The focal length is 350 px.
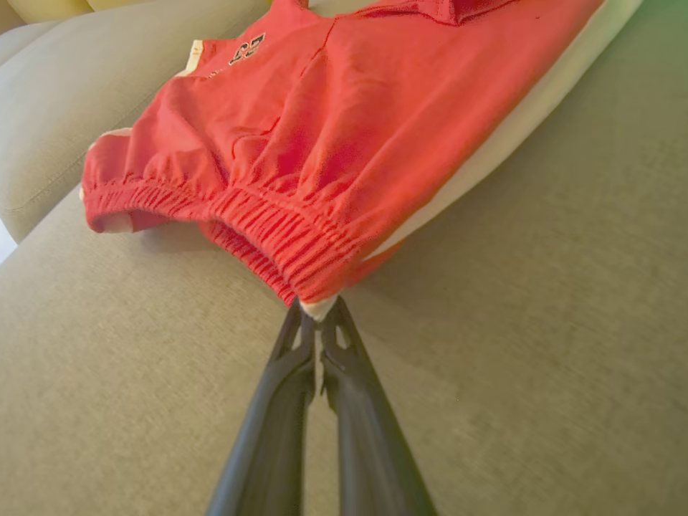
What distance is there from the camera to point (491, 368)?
0.445 feet

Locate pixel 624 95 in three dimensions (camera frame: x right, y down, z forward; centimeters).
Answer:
(14.4, -8.3, 18.4)

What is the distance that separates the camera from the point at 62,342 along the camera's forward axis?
19.1 centimetres

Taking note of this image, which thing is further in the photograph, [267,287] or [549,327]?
[267,287]

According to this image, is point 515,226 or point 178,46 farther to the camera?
point 178,46

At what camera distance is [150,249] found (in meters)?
0.210

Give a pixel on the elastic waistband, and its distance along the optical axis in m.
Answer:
[289,237], 0.118 m

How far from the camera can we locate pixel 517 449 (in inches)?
4.87

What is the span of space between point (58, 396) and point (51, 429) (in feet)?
0.054

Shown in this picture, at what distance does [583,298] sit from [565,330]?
0.016 meters

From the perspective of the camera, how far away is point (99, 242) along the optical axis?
23.3 centimetres

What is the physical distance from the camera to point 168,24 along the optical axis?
0.609 m

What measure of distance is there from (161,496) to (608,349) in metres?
0.179

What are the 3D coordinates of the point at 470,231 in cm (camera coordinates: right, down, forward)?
(5.6, -1.2, 16.2)

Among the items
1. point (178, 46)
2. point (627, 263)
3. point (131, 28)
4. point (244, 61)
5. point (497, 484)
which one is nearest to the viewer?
point (497, 484)

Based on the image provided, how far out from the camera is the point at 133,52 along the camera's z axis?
22.36 inches

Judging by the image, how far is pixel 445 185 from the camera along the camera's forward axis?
143 mm

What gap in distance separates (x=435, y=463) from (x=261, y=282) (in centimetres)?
10.4
